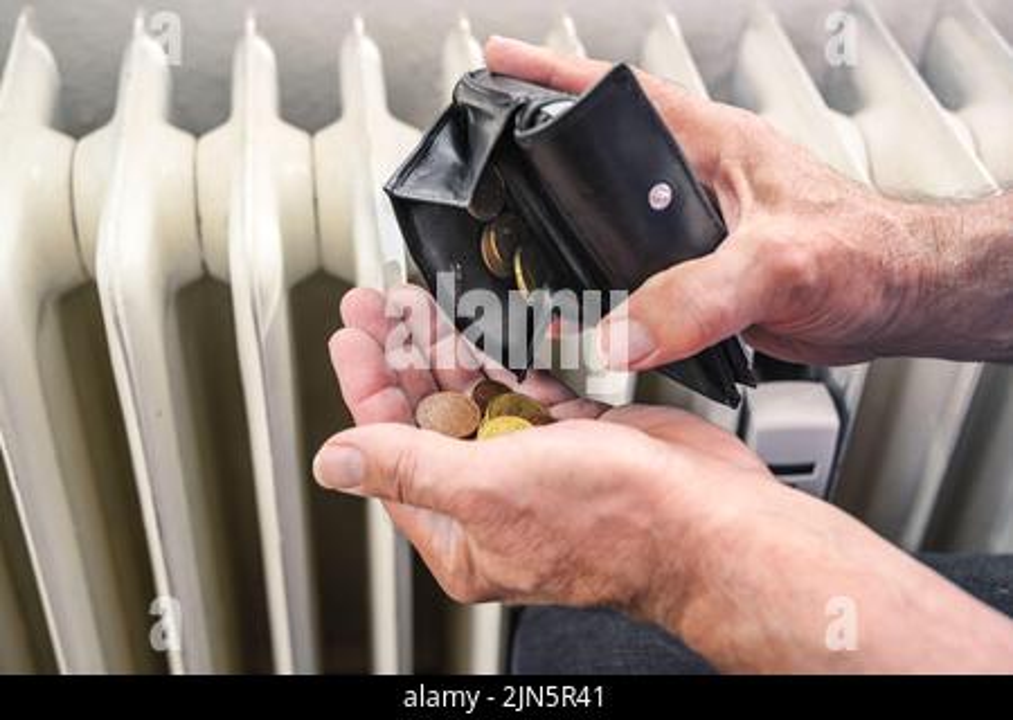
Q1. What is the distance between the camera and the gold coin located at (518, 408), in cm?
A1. 57.6

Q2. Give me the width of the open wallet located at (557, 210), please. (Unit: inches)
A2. 4.6

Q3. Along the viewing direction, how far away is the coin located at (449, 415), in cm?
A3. 57.3

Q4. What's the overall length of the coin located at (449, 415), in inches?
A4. 0.8

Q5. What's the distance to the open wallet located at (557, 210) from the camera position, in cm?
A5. 51.6

